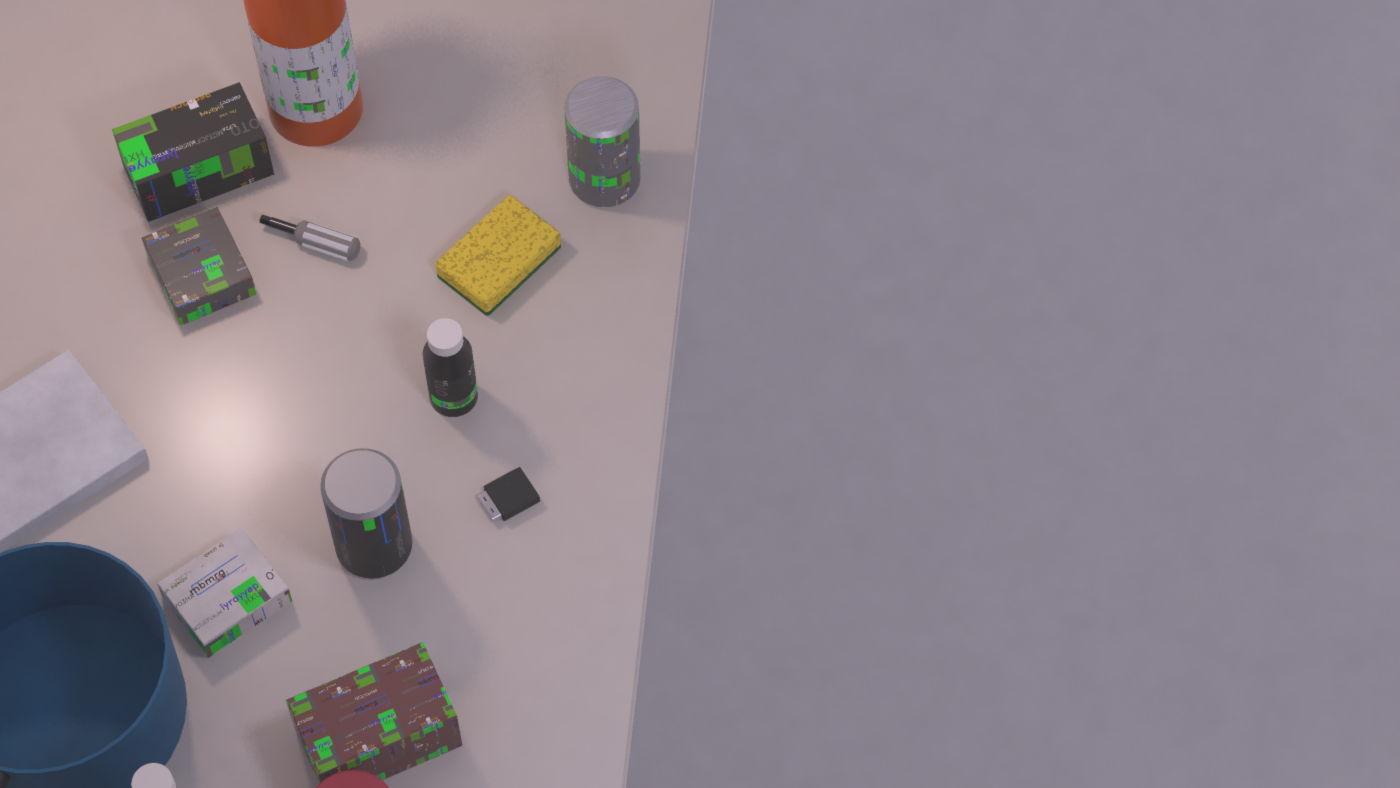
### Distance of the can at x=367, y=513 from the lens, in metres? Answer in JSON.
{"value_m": 2.32}

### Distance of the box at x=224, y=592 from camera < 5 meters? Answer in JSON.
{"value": true}

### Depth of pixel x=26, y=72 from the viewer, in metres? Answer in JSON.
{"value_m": 2.68}

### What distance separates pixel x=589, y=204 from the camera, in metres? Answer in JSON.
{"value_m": 2.60}

